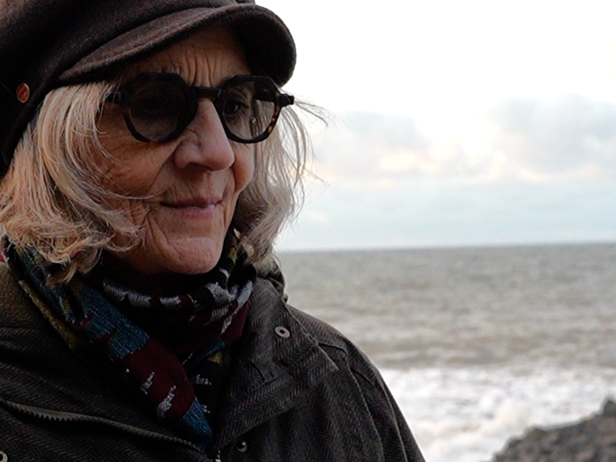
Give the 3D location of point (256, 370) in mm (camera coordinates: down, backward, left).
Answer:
(262, -1902, 97)

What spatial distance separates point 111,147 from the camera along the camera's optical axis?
1749 millimetres

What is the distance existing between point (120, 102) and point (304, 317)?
73cm

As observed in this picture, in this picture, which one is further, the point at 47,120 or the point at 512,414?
the point at 512,414

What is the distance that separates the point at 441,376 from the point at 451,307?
14212 mm

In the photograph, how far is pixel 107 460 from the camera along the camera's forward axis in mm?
1645

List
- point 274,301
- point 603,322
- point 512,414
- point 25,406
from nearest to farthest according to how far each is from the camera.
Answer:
point 25,406, point 274,301, point 512,414, point 603,322

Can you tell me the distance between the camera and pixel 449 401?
14456mm

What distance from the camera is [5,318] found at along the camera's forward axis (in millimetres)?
1680

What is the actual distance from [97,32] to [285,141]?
0.55 meters

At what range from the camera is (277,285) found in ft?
7.28

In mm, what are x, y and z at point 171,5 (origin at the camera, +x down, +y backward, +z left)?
(-393, -1741, 238)

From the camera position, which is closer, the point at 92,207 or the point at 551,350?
the point at 92,207

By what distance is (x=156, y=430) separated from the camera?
1709mm

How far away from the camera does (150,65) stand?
1.75 metres

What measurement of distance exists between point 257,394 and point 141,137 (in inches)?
20.5

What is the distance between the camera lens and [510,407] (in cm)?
1345

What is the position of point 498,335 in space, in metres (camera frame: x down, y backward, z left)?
(2.40, -23.53, -4.35)

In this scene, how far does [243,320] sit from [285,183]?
34cm

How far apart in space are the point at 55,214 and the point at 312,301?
32578 millimetres

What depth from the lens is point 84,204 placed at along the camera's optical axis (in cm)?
173

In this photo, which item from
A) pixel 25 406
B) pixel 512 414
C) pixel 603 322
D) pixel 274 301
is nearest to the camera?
pixel 25 406

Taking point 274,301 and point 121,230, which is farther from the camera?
point 274,301
